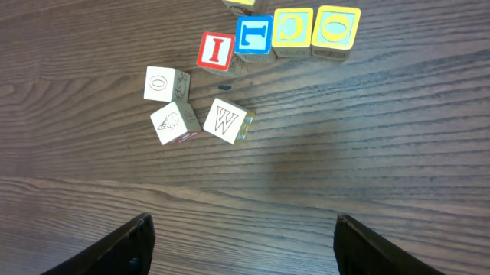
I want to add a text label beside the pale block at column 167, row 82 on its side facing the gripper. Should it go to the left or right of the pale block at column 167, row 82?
right
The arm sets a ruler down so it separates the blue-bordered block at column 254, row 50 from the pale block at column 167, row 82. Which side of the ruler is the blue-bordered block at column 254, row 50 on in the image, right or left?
right
